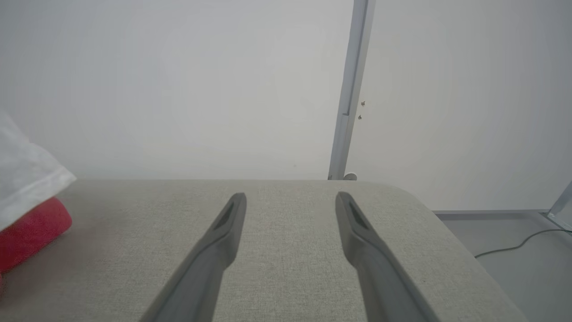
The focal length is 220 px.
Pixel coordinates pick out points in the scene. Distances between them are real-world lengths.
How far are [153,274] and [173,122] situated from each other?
39.5cm

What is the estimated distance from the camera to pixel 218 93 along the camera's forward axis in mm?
527

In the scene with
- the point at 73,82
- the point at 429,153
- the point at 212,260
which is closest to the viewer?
the point at 212,260

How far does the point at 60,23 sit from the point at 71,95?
150 millimetres

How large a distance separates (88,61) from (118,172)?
27.6 cm

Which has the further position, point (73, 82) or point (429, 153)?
point (429, 153)

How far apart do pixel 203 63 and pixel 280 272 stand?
458mm

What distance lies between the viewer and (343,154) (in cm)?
68.5

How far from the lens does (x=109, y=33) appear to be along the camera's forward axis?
1.472 ft

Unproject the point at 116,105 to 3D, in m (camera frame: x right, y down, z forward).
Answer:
(-0.396, -0.129, 0.512)

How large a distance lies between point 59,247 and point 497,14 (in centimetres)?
101.9

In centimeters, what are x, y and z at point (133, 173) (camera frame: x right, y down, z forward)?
(-40.4, 3.4, 58.5)

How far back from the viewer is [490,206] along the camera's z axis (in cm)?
84.7

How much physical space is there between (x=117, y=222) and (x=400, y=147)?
727mm

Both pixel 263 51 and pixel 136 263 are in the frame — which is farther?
pixel 263 51

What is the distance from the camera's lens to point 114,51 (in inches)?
18.28

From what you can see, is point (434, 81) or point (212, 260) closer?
point (212, 260)

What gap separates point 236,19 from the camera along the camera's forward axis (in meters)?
0.464

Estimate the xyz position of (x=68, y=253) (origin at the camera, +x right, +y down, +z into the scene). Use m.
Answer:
(-0.265, 0.113, 0.258)

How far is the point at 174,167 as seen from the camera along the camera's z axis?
591 mm

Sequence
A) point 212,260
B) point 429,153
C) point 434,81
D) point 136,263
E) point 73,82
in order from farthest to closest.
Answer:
point 429,153 → point 434,81 → point 73,82 → point 136,263 → point 212,260

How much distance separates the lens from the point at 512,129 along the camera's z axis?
0.705m

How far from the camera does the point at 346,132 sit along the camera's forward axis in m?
0.651
